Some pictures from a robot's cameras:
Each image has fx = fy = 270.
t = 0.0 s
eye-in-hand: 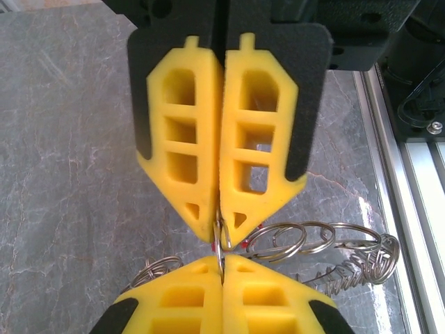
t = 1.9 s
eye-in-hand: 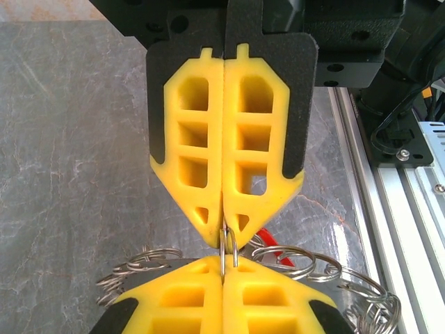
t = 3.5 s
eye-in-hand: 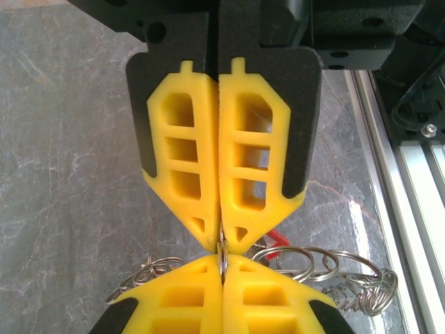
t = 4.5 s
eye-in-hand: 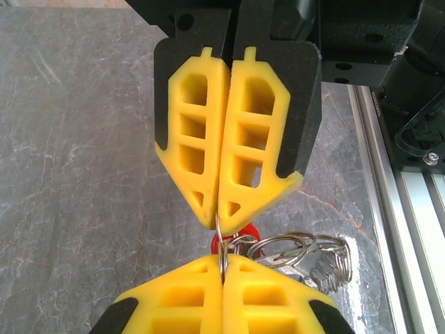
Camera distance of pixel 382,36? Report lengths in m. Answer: around 0.093 meters
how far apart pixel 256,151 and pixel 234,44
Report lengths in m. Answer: around 0.033 meters
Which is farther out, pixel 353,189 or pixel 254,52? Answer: pixel 353,189
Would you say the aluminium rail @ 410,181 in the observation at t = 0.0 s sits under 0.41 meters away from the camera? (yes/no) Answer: yes
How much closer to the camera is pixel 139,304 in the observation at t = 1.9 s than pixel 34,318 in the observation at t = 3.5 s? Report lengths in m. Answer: 0.188 meters
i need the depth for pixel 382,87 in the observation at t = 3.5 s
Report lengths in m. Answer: around 0.314 meters
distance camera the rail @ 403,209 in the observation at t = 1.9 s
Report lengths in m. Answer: around 0.293 meters
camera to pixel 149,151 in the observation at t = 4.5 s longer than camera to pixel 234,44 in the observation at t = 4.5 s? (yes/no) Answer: yes
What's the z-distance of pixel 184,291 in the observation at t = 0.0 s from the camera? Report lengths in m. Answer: around 0.072 meters
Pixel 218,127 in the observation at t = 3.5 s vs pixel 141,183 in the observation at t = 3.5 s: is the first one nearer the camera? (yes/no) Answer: yes
